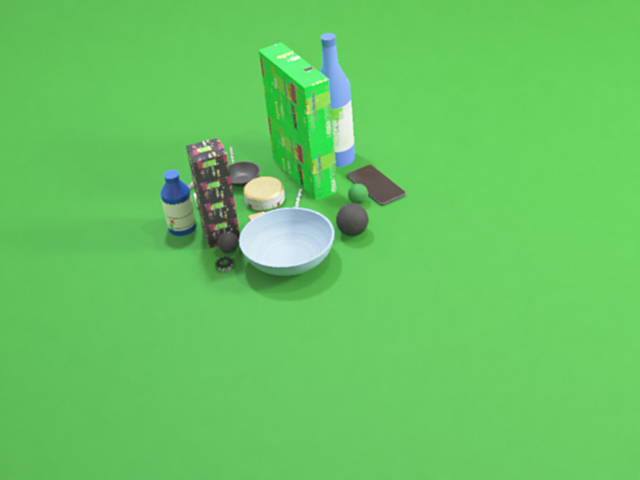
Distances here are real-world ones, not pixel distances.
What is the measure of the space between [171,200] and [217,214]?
0.104m

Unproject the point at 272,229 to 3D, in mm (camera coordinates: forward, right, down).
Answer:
(1943, -96, -21)

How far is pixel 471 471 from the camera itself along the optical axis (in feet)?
4.819

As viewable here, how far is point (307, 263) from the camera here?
180.5cm

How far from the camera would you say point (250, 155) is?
7.253 ft

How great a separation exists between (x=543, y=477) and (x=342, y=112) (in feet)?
3.048

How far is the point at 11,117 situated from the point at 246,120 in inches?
24.25

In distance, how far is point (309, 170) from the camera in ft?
6.624

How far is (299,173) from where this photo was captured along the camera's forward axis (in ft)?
6.815

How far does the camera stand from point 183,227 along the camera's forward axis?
6.493 feet

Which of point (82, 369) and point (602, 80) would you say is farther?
point (602, 80)

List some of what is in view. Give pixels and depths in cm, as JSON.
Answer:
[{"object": "bowl", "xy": [243, 173], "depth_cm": 214.5}]

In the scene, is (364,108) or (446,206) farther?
(364,108)

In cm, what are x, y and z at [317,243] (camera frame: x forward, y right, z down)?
(191.4, -0.5, 0.7)

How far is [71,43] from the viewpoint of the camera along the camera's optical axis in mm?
2744

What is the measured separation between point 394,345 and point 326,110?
0.524m

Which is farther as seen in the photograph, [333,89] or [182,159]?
[182,159]

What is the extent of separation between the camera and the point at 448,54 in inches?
98.94
